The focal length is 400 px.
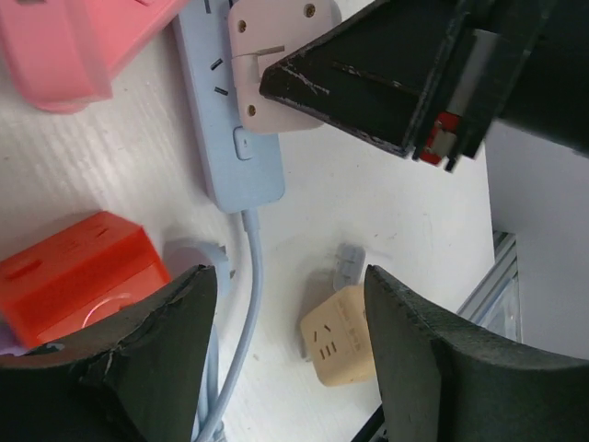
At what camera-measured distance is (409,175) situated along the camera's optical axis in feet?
1.34

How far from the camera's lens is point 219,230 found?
0.28 metres

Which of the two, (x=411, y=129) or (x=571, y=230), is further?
(x=571, y=230)

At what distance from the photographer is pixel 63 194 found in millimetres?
211

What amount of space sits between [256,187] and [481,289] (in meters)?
0.45

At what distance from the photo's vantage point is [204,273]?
13.1cm

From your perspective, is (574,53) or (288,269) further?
(288,269)

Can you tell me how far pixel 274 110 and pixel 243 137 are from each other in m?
0.03

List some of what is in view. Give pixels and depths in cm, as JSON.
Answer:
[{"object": "plug", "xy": [267, 60], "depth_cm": 21.1}, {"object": "strip", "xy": [233, 148], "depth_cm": 24.3}]

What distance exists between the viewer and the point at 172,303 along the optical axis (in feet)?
0.33

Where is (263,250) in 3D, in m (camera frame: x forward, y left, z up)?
(0.302, 0.023, -0.022)

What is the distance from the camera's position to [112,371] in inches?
2.60

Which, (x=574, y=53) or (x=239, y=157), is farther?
(x=239, y=157)

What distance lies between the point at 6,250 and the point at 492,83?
23.5 cm

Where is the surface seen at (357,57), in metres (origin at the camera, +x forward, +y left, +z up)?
(0.182, -0.029, 0.074)

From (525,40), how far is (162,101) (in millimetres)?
187

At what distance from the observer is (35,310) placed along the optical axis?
0.16 meters

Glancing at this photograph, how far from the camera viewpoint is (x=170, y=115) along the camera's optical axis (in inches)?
9.51
